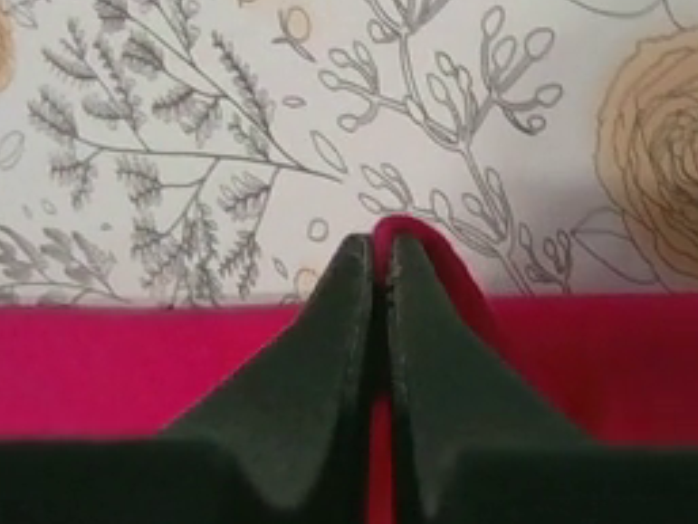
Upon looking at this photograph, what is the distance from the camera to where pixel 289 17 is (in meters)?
0.208

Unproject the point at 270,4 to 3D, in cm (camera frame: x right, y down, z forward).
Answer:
(-1.6, -5.2, 21.1)

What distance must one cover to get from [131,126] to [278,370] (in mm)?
172

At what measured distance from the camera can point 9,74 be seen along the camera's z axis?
0.297 metres

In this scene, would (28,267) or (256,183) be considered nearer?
(256,183)

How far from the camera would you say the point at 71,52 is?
270 mm

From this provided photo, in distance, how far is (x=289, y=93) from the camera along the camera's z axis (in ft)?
0.700

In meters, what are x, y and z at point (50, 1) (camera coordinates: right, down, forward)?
(-0.077, -0.067, 0.271)

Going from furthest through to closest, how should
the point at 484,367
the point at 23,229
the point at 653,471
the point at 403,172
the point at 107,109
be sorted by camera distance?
the point at 23,229
the point at 107,109
the point at 403,172
the point at 484,367
the point at 653,471

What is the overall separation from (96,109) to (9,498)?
24.4 centimetres

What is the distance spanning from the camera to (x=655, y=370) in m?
0.159

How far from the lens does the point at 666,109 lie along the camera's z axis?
0.154 metres

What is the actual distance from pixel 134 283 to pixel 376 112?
101 millimetres

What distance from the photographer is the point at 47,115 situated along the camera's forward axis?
286mm

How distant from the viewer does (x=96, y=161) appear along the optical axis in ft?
0.898

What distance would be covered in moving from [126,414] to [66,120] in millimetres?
77

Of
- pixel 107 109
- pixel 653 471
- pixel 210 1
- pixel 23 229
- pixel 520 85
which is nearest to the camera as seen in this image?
pixel 653 471

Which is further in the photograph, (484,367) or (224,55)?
(224,55)

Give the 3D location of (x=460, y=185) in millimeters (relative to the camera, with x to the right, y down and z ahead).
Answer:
(20, -14, 187)

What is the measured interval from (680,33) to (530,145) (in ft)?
0.108

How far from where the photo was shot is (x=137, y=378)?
0.274 meters

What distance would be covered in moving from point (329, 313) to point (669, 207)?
2.71 inches

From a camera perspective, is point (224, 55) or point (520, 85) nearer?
point (520, 85)
